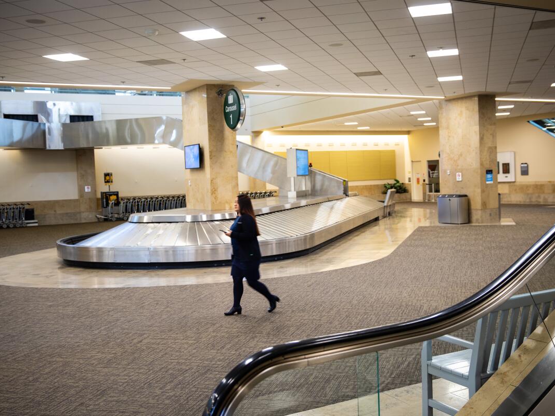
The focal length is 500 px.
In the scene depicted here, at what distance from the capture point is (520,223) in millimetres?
15374

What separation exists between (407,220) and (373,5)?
38.4 feet

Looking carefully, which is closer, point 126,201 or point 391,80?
point 391,80

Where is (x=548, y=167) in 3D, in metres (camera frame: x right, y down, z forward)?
(12.60, -1.88, 23.36)

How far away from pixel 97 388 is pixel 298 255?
22.7 ft

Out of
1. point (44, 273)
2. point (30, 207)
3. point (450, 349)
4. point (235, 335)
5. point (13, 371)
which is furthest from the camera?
point (30, 207)

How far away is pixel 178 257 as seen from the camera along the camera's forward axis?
9.49m

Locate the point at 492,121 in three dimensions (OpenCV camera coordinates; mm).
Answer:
(6949, -2797, 16194)

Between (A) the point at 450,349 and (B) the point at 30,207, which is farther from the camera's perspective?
(B) the point at 30,207

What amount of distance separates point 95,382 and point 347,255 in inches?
277

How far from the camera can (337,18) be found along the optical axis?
780 cm

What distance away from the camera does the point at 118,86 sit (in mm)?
13058

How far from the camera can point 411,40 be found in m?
9.23

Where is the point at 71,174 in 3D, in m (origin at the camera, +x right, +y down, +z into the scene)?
(-9.32, -1.52, 22.38)

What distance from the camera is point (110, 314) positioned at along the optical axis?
20.7 ft

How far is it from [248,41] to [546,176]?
19530 mm

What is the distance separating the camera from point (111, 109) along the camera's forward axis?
931 inches

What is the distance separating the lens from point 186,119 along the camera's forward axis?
44.6 ft

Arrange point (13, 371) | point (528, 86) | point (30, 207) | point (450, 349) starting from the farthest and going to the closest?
point (30, 207) → point (528, 86) → point (13, 371) → point (450, 349)

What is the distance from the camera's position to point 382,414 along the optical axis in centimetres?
221

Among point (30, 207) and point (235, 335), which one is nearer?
point (235, 335)

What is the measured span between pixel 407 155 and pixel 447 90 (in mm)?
15486

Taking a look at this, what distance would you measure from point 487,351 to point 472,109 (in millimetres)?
14907
